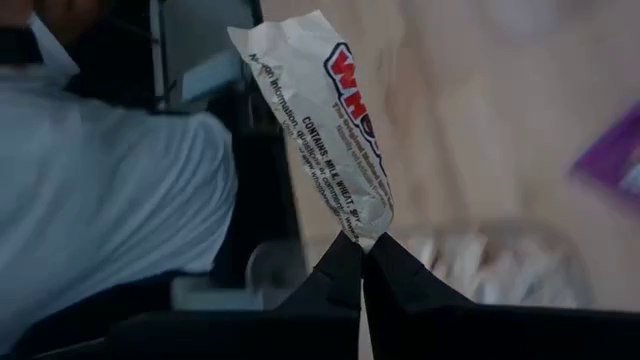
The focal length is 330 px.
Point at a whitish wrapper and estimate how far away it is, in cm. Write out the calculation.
Pixel: (294, 50)
Endpoints: (278, 23), (391, 220)
Size in pixels = √((391 - 278)² + (220 - 23)²) = 227 px
True size ≈ 6.2 cm
Depth = focal length · true size / size in pixels = 330 · 6.2 / 227 = 9.0 cm
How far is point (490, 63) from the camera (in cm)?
28.8
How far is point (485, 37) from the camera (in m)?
0.292
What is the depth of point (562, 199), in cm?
24.8
